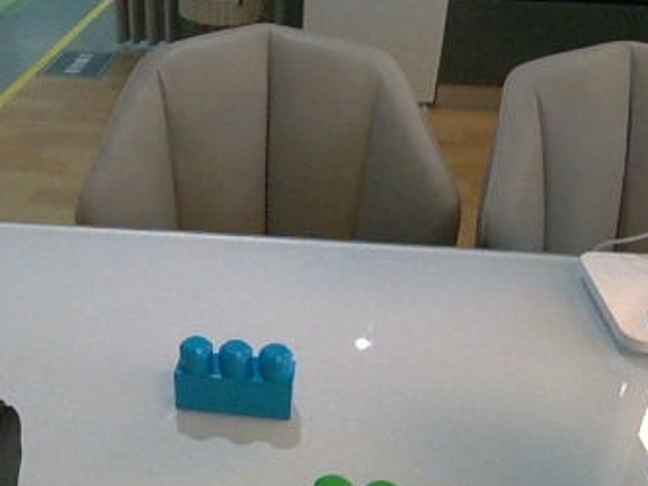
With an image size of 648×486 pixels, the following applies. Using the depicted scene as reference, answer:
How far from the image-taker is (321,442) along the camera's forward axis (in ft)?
2.000

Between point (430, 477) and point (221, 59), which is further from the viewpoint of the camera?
point (221, 59)

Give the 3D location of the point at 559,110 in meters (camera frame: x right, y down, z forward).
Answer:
(0.289, -0.163, 0.993)

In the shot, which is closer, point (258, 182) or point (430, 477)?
point (430, 477)

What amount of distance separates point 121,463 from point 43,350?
6.65 inches

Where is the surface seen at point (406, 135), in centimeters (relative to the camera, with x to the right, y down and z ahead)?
(9.8, -12.8, 95.2)

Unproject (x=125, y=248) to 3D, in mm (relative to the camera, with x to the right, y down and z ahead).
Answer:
(-224, 7, 868)

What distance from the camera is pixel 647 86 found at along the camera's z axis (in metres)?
1.015

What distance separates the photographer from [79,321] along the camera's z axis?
734 millimetres

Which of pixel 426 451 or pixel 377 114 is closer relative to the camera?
pixel 426 451

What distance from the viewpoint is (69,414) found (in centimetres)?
61.6

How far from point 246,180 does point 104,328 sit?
1.072ft

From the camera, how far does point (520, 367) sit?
2.362ft

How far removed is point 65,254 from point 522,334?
48.9cm

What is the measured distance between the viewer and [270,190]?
0.998 m

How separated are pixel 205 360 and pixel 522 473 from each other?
0.835 feet

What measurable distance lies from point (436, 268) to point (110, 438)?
417mm

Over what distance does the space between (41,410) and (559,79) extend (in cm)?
72.4

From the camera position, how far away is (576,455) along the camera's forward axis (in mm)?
617

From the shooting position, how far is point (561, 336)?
769mm

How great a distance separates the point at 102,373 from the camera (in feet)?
2.177
